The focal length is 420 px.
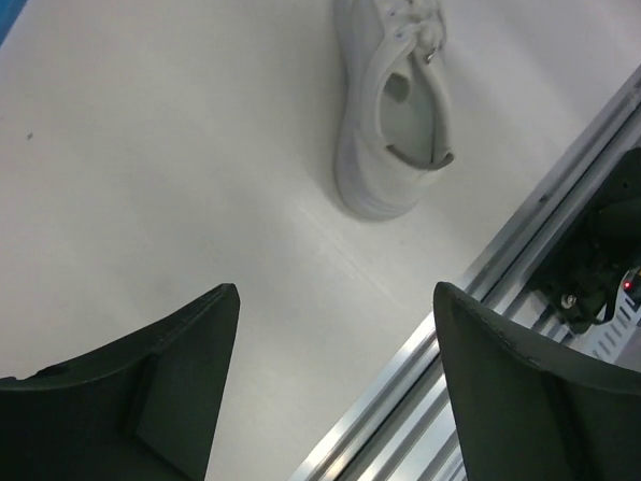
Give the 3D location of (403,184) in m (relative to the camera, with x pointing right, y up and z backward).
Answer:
(0.056, 0.038, -0.282)

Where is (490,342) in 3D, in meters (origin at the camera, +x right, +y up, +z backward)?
(0.038, -0.023, -0.091)

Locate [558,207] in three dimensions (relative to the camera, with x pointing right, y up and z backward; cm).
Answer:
(23.0, 3.2, -39.6)

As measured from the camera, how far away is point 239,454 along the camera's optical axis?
0.959 ft

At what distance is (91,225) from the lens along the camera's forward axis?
28.3 centimetres

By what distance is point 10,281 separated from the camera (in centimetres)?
26.7

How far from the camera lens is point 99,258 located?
0.925 feet

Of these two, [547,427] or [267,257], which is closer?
[547,427]

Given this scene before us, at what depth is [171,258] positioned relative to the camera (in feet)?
0.965

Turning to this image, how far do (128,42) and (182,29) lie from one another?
0.129 ft

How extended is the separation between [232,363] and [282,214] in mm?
113

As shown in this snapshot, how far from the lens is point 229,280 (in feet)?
0.994

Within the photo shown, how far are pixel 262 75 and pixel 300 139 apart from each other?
57 mm

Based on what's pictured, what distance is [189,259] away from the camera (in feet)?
0.975

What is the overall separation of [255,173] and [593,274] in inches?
12.37

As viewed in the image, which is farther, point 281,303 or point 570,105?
point 570,105

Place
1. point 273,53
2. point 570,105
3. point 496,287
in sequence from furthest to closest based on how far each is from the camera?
point 570,105
point 496,287
point 273,53

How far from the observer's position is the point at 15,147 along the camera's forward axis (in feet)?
0.905

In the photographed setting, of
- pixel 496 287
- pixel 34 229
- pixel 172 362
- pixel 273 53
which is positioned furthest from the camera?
pixel 496 287

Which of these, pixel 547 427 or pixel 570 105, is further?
pixel 570 105

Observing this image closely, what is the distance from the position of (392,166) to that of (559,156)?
226 millimetres

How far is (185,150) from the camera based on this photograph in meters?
0.304

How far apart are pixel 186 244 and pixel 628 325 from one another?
1.353 feet
